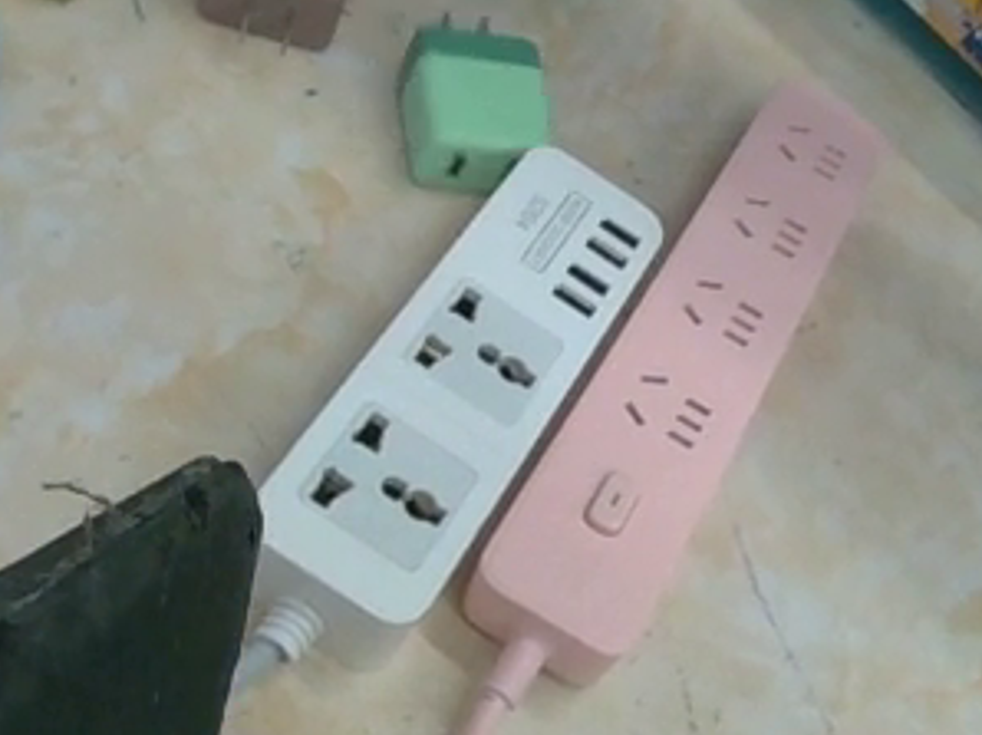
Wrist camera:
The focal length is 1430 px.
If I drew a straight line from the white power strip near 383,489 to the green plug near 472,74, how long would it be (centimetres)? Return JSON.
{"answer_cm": 14.4}
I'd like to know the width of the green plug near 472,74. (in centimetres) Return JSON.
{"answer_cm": 4.4}
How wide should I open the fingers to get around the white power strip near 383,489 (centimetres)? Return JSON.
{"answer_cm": 4.8}
